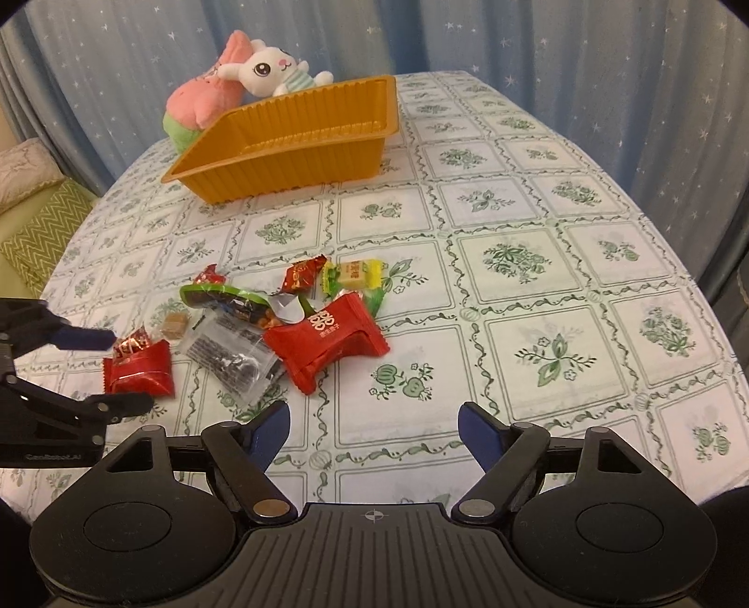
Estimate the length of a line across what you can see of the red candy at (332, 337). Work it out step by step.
Real size ≈ 5.9 cm
Edges: (285, 363), (371, 317)
Size in the image = √((371 - 285)² + (363 - 317)²) = 98 px
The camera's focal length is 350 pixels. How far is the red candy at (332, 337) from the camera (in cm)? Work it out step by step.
Depth = focal length × real size / size in the image = 350 × 5.9 / 98 = 21.1 cm
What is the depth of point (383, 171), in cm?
35.5
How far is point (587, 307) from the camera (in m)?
0.215
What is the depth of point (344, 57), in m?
0.625
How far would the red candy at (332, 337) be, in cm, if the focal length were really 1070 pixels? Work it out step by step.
Depth = focal length × real size / size in the image = 1070 × 5.9 / 98 = 64.4 cm
